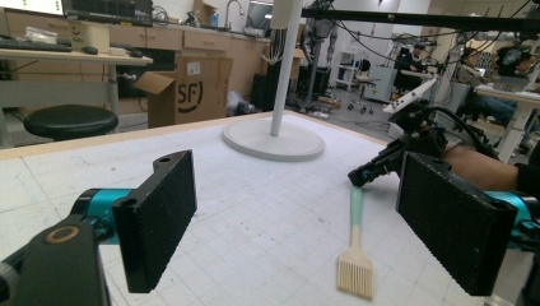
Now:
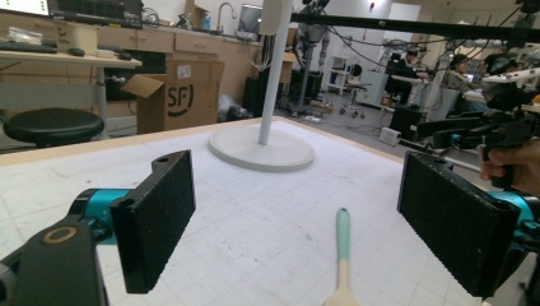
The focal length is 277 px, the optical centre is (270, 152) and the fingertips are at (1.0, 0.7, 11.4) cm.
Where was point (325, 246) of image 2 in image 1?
[337, 228]
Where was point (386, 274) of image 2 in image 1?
[396, 253]
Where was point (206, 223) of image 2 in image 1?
[225, 207]
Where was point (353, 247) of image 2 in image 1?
[364, 229]
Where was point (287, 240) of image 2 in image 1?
[300, 222]
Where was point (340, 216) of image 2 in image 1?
[353, 193]
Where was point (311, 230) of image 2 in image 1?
[323, 213]
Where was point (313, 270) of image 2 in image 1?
[326, 249]
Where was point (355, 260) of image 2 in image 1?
[366, 241]
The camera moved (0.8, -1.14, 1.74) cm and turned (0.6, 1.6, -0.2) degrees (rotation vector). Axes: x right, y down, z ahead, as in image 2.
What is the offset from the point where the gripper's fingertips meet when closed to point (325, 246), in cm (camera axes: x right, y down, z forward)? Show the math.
Match in image 1: (337, 228)
Lens distortion: small
Corrected for the turn = (337, 228) rotated by (-0.6, -1.6, 0.2) degrees = (329, 231)
Shift in y = 231 - 246 = -15 px
Pixels from centre = 231 - 152 = 79 px
Depth = (focal length * move down - pixels from centre * move ahead) / shift = (277 * (-1.14) - 79 * 1.74) / (-15) = (-315.78 - 137.46) / (-15) = -453.24 / (-15) = 30.2 cm
Right of the camera = (x - centre x) * depth / focal length = (325 - 270) * 30.2 / 277 = 6.0 cm
Down from the camera = (y - centre y) * depth / focal length = (246 - 152) * 30.2 / 277 = 10.2 cm
Offset = (right, down, depth) - fingertips = (6.0, 10.2, 30.2) - (1.0, 0.7, 11.4) = (5.0, 9.5, 18.8) cm
Would the fingertips close on that exact spot? no
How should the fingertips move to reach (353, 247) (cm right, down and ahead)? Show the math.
Match in image 1: (364, 229)
Lens distortion: small
Corrected for the turn = (364, 229) rotated by (-0.6, -1.6, 0.2) degrees = (355, 232)
Shift in y = 232 - 247 = -15 px
Pixels from centre = 232 - 152 = 80 px
Depth = (focal length * move down - pixels from centre * move ahead) / shift = (277 * (-1.14) - 80 * 1.74) / (-15) = (-315.78 - 139.2) / (-15) = -454.98 / (-15) = 30.3 cm
Right of the camera = (x - centre x) * depth / focal length = (353 - 270) * 30.3 / 277 = 9.1 cm
Down from the camera = (y - centre y) * depth / focal length = (247 - 152) * 30.3 / 277 = 10.4 cm
Offset = (right, down, depth) - fingertips = (9.1, 10.4, 30.3) - (1.0, 0.7, 11.4) = (8.1, 9.7, 18.9) cm
Would the fingertips close on that exact spot? no
